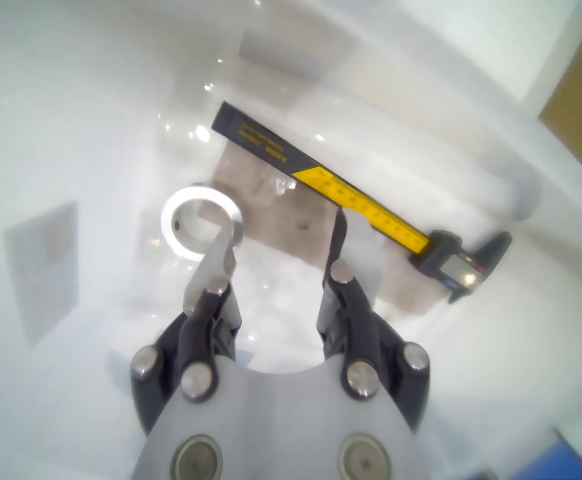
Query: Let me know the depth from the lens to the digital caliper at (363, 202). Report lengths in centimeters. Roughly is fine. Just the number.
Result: 14
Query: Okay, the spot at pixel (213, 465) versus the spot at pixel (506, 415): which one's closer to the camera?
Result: spot at pixel (213, 465)
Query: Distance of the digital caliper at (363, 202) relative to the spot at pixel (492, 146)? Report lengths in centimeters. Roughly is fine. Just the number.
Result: 10
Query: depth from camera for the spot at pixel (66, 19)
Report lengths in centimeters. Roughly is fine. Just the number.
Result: 10
